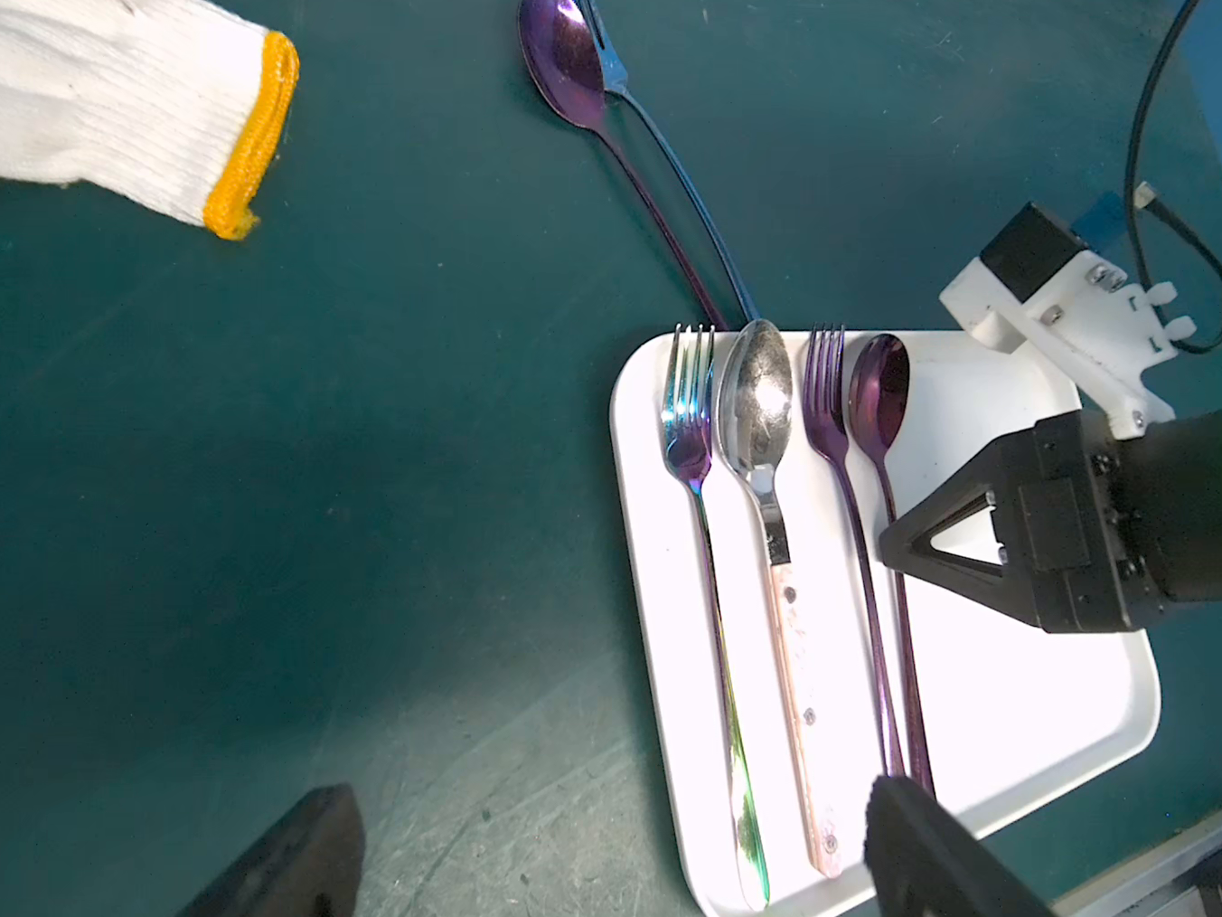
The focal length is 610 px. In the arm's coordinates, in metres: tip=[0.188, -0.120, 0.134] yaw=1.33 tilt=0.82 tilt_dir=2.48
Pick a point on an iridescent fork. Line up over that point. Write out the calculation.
Iridescent fork: at (683, 422)
Where the gripper would land: (470, 677)
Offset right in the picture ≈ 0.078 m
Offset up in the picture ≈ 0.087 m
Picture right, in the arm's axes = (cos(yaw), sin(yaw)) = (cos(1.33), sin(1.33)) = (0.238, 0.971)
Picture up, in the arm's axes = (-sin(yaw), cos(yaw)) = (-0.971, 0.238)
Move = offset right * picture right + offset up * picture up = 0.078 * (0.238, 0.971) + 0.087 * (-0.971, 0.238) = (-0.066, 0.096) m
Goal = tip + move = (0.188, -0.120) + (-0.066, 0.096) = (0.122, -0.024) m
Distance to move = sqrt((-0.066)^2 + 0.096^2) = 0.116 m
Lined up to begin with (within 0.02 m)? 0.116 >= 0.02, so no
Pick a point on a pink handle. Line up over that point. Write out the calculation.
Pink handle: at (757, 413)
Where the gripper would land: (470, 677)
Offset right in the picture ≈ 0.107 m
Offset up in the picture ≈ 0.091 m
Picture right, in the arm's axes = (cos(yaw), sin(yaw)) = (cos(1.33), sin(1.33)) = (0.238, 0.971)
Picture up, in the arm's axes = (-sin(yaw), cos(yaw)) = (-0.971, 0.238)
Move = offset right * picture right + offset up * picture up = 0.107 * (0.238, 0.971) + 0.091 * (-0.971, 0.238) = (-0.063, 0.126) m
Goal = tip + move = (0.188, -0.120) + (-0.063, 0.126) = (0.125, 0.006) m
Distance to move = sqrt((-0.063)^2 + 0.126^2) = 0.141 m
Lined up to begin with (within 0.02 m)? 0.141 >= 0.02, so no
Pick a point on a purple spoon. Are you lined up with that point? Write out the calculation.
Purple spoon: at (878, 400)
Where the gripper would land: (470, 677)
Offset right in the picture ≈ 0.179 m
Offset up in the picture ≈ 0.106 m
Picture right, in the arm's axes = (cos(yaw), sin(yaw)) = (cos(1.33), sin(1.33)) = (0.238, 0.971)
Picture up, in the arm's axes = (-sin(yaw), cos(yaw)) = (-0.971, 0.238)
Move = offset right * picture right + offset up * picture up = 0.179 * (0.238, 0.971) + 0.106 * (-0.971, 0.238) = (-0.060, 0.199) m
Goal = tip + move = (0.188, -0.120) + (-0.060, 0.199) = (0.128, 0.079) m
Distance to move = sqrt((-0.060)^2 + 0.199^2) = 0.208 m
Lined up (within 0.02 m)? 0.208 >= 0.02, so no
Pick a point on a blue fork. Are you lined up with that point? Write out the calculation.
Blue fork: at (606, 58)
Where the gripper would land: (470, 677)
Offset right in the picture ≈ 0.046 m
Offset up in the picture ≈ 0.248 m
Picture right, in the arm's axes = (cos(yaw), sin(yaw)) = (cos(1.33), sin(1.33)) = (0.238, 0.971)
Picture up, in the arm's axes = (-sin(yaw), cos(yaw)) = (-0.971, 0.238)
Move = offset right * picture right + offset up * picture up = 0.046 * (0.238, 0.971) + 0.248 * (-0.971, 0.238) = (-0.230, 0.104) m
Goal = tip + move = (0.188, -0.120) + (-0.230, 0.104) = (-0.042, -0.016) m
Distance to move = sqrt((-0.230)^2 + 0.104^2) = 0.252 m
Lined up (within 0.02 m)? 0.252 >= 0.02, so no
